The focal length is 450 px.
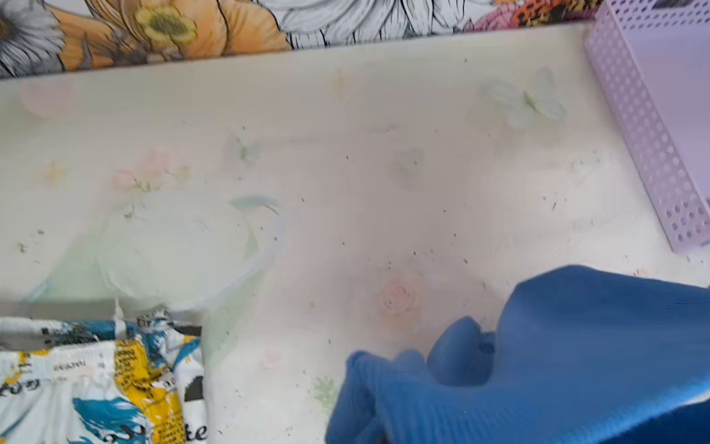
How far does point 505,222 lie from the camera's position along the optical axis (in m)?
0.515

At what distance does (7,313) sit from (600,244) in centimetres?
61.9

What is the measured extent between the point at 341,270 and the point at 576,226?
0.284 meters

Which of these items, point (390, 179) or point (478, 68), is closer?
point (390, 179)

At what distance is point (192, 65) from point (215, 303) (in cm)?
28.1

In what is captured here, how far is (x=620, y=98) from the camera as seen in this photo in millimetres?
544

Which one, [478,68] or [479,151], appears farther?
[478,68]

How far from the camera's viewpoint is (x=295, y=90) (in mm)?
571

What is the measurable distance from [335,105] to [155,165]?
0.696 ft

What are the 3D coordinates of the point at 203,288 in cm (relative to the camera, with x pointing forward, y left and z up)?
(48.7, 14.9, -6.1)

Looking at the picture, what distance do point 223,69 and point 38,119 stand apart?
0.666 feet

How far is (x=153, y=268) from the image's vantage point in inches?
19.44

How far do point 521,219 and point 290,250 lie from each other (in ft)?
0.879

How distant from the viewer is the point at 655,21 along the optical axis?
591 mm

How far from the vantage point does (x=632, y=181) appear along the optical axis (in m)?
0.537

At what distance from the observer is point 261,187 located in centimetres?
52.6

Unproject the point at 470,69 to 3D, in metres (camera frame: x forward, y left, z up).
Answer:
(0.589, -0.159, 0.195)

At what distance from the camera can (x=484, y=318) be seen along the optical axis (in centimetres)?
47.7

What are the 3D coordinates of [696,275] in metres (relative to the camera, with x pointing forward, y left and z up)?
(0.495, -0.410, -0.060)

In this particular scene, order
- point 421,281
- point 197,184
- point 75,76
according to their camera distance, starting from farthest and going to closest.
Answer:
point 75,76 → point 197,184 → point 421,281

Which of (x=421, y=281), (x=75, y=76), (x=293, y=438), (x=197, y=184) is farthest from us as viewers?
(x=75, y=76)

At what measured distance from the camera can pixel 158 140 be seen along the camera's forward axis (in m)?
0.543
